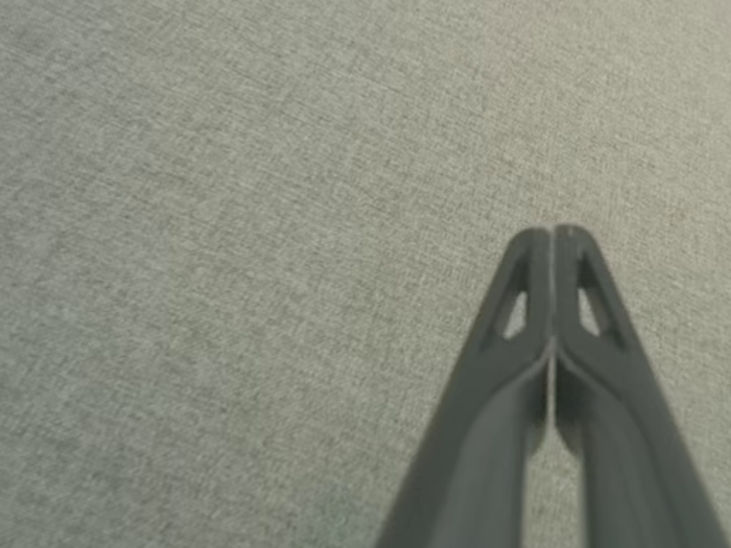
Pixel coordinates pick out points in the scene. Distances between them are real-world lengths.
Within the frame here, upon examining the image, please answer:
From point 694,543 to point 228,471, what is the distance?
0.12m

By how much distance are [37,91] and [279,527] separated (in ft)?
0.40

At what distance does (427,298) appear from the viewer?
0.18 metres

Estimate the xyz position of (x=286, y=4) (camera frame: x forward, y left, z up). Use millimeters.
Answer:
(231, 26, 89)

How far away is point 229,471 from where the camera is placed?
158mm

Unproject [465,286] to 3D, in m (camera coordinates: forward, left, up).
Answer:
(0.189, -0.028, -0.003)

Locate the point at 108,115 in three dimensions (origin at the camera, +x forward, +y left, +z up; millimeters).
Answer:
(192, 64, 41)

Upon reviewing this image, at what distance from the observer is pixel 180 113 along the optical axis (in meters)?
0.20

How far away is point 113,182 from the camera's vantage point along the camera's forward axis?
0.18 meters

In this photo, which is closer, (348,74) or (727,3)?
(348,74)

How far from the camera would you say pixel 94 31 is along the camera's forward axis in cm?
20.5

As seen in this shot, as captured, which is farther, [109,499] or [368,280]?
[368,280]

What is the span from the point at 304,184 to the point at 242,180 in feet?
0.05

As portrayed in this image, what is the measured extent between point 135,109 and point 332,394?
9.2 centimetres

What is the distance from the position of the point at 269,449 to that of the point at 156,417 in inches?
0.94

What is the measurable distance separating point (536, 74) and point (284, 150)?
10.6cm

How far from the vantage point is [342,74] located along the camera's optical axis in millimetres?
220

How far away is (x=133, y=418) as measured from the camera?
15.9cm

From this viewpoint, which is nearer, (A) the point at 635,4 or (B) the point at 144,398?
(B) the point at 144,398

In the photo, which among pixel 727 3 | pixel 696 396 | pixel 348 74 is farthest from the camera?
pixel 727 3

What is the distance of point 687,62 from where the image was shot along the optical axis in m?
0.29

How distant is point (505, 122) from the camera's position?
227 millimetres

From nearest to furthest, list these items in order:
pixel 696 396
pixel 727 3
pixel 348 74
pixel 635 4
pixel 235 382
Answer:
1. pixel 235 382
2. pixel 696 396
3. pixel 348 74
4. pixel 635 4
5. pixel 727 3
